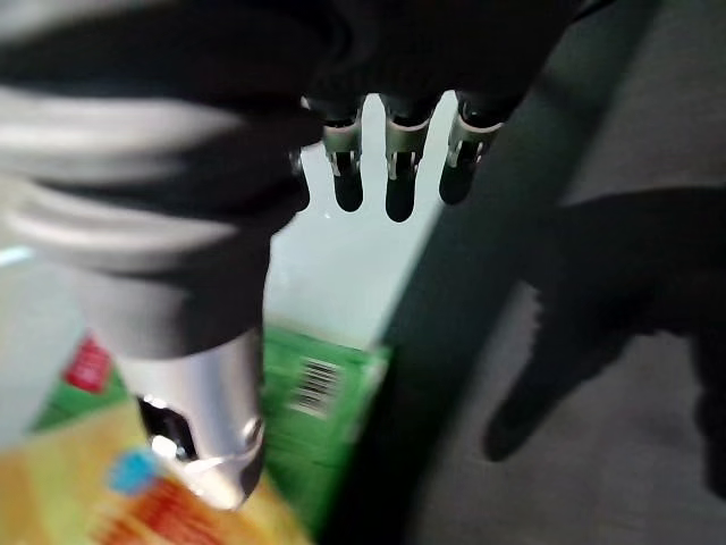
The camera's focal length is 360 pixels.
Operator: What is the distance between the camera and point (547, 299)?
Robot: 17.7cm from the camera.
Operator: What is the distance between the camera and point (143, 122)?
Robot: 4.2cm from the camera.
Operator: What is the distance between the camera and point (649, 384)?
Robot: 15.0cm from the camera.
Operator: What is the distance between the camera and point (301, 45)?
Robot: 4.8cm from the camera.
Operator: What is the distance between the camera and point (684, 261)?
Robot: 16.1cm from the camera.
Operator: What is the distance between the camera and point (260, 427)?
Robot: 9.1cm from the camera.
